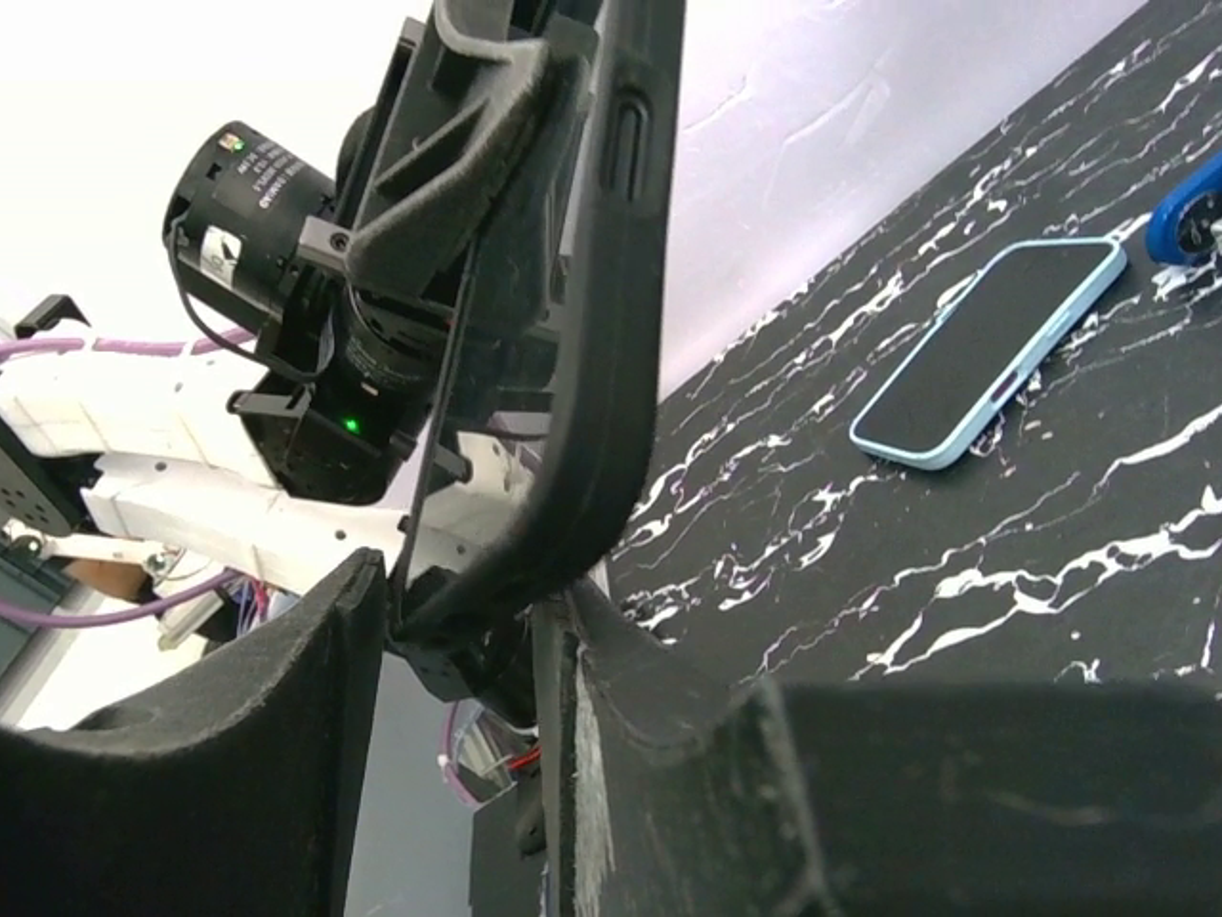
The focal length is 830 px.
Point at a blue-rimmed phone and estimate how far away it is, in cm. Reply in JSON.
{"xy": [991, 348], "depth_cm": 42.9}
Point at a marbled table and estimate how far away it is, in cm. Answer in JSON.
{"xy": [1177, 516], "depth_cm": 31.4}
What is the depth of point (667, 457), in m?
0.646
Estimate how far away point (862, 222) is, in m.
0.647
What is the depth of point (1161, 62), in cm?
50.0
